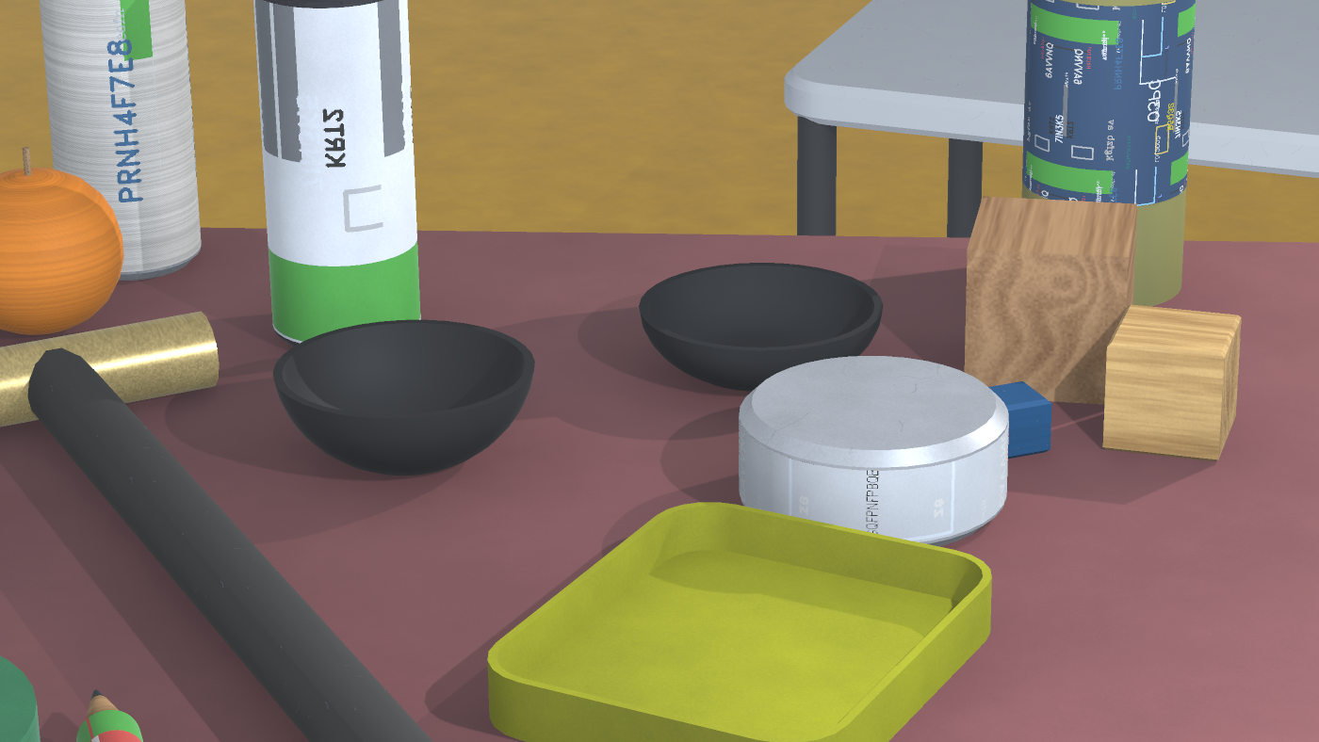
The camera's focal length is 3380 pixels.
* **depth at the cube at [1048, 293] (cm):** 113.7
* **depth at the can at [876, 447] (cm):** 103.0
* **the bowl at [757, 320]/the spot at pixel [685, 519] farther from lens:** bowl at [757, 320]
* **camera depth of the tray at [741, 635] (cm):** 98.4
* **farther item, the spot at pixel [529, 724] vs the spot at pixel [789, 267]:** spot at pixel [789, 267]
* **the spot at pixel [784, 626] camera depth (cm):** 98.9
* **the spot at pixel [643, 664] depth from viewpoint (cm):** 96.8
